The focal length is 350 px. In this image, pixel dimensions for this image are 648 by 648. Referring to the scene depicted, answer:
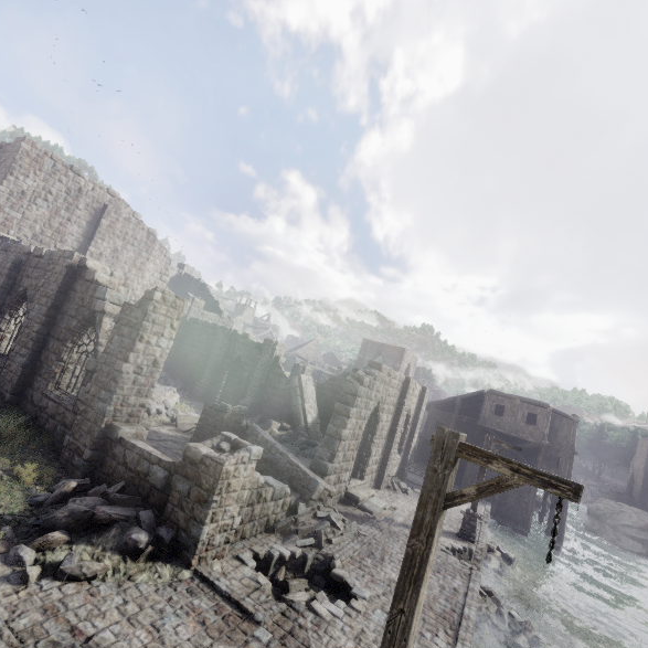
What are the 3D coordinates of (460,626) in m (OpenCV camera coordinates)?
(3.47, 7.70, 8.90)

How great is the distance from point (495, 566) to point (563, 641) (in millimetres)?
4839

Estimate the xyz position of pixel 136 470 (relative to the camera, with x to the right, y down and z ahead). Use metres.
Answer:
(-5.14, 4.04, 9.66)

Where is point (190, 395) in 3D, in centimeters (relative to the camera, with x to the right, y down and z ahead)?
(-1053, 573, 2783)

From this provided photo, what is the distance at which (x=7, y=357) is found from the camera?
1488 centimetres

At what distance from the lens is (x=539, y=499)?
1534 inches

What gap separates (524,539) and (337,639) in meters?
26.3

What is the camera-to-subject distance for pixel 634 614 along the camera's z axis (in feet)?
63.8

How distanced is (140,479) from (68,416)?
13.6 ft

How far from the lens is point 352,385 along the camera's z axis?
49.4ft

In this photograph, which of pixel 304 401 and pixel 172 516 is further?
pixel 304 401

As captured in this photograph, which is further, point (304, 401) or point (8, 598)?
point (304, 401)

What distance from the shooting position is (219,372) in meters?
27.8

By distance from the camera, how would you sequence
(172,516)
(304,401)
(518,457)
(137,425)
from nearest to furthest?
1. (172,516)
2. (137,425)
3. (304,401)
4. (518,457)

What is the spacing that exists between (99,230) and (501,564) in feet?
102

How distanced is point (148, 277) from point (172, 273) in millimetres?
12970

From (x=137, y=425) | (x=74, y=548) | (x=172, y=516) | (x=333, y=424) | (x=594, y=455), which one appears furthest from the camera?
(x=594, y=455)

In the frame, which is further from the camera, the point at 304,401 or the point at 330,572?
the point at 304,401

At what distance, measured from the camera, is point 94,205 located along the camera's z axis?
23.2m

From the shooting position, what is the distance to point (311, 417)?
23.6 metres

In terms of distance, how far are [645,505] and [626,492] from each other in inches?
220

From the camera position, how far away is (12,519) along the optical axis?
762 cm

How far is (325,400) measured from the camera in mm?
28704
